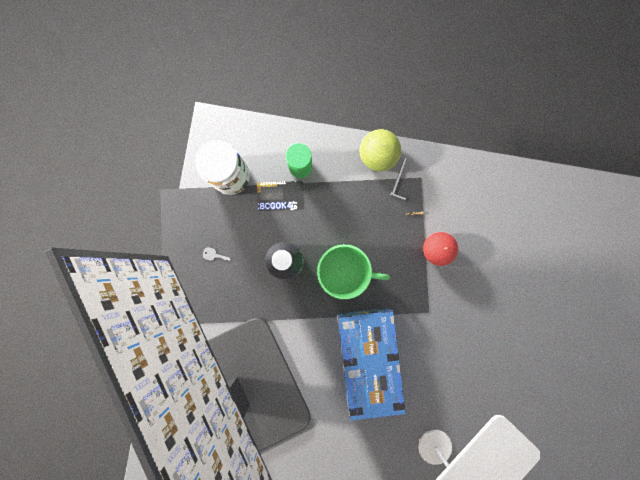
<question>Which one is more distant from the lens: the monitor near column 179, row 369 or point column 465, row 340?</question>
<answer>point column 465, row 340</answer>
<question>Is point column 221, row 163 nearer the camera than the mug near column 346, row 272, or is it the reverse?</question>
<answer>point column 221, row 163</answer>
<question>I'd like the distance from the camera to the cylinder near column 299, row 160. (in metres) Number only.</question>
<answer>0.781</answer>
<question>For this image, is the camera closer to point column 169, row 321 or not, when compared with point column 233, row 373?</question>
<answer>Yes.</answer>
<question>From the camera, how far is the card near column 280, row 195? (in metres) Number only.</question>
<answer>0.863</answer>
<question>which of point column 389, row 372 and point column 218, row 422 does the camera see from farther away</question>
<answer>point column 389, row 372</answer>
<question>Depth estimate for point column 190, row 112, please. (in metres) Number only.</question>
<answer>1.645</answer>
